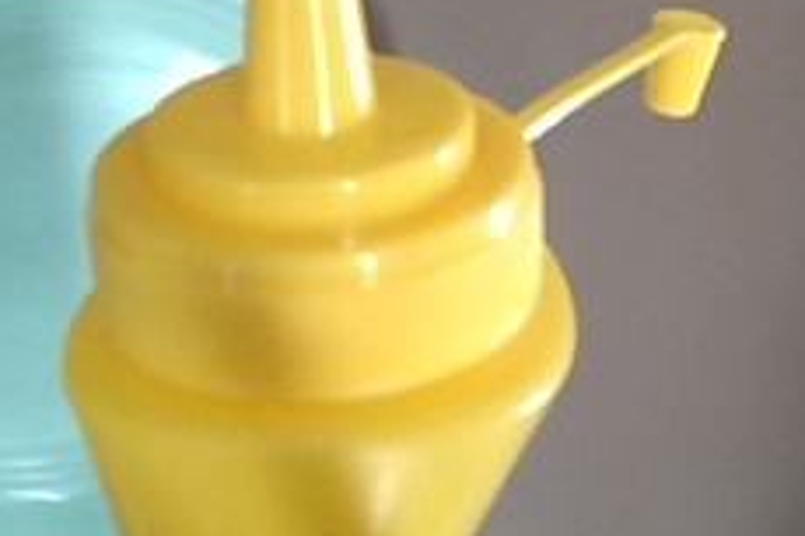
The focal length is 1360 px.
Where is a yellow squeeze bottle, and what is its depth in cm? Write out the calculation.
Position in the image: (320, 338)
Endpoints: (91, 289), (511, 463)
Size in pixels = √((511 − 91)² + (463 − 289)²) = 455 px
Physical size ≈ 3.4 cm
Distance = focal length × physical size ÷ size in pixels = 1360 × 3.4 ÷ 455 = 10.2 cm
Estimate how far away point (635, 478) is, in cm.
51.2
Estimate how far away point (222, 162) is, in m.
0.098
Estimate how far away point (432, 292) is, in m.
0.094
